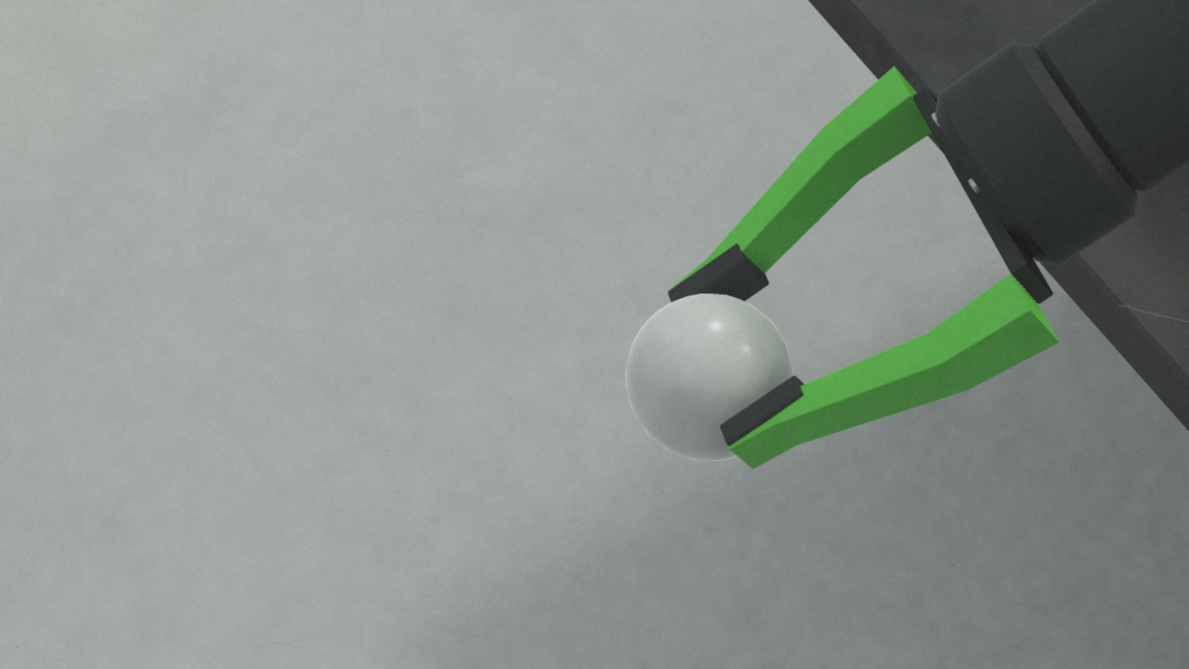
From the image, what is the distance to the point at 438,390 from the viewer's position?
5.459ft

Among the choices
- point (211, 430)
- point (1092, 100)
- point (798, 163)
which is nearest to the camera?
point (1092, 100)

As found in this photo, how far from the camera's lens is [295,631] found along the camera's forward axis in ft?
5.117

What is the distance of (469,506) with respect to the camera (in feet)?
5.282

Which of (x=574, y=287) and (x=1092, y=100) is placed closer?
(x=1092, y=100)

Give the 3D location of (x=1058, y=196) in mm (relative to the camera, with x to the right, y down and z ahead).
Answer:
(143, -43, 682)

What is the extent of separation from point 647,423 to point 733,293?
0.196ft

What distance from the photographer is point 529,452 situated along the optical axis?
5.358 feet

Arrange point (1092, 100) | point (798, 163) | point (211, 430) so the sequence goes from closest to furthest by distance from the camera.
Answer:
point (1092, 100) → point (798, 163) → point (211, 430)

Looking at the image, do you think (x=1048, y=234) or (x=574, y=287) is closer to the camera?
(x=1048, y=234)

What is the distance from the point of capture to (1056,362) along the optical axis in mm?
1663

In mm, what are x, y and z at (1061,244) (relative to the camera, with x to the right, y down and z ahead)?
(147, -28, 694)

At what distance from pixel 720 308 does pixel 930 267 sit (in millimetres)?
1007

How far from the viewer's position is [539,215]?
5.738ft

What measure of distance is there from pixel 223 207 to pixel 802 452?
1.656ft

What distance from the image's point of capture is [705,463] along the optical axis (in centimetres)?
162.4

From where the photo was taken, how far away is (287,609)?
5.147 ft

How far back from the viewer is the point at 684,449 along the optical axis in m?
0.735

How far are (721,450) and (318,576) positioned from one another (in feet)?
2.931

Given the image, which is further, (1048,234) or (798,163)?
(798,163)

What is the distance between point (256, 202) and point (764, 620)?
1.762ft

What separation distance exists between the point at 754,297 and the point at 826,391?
1.001 m

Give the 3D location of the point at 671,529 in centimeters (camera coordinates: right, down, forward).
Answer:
(5.6, 14.1, 159.6)
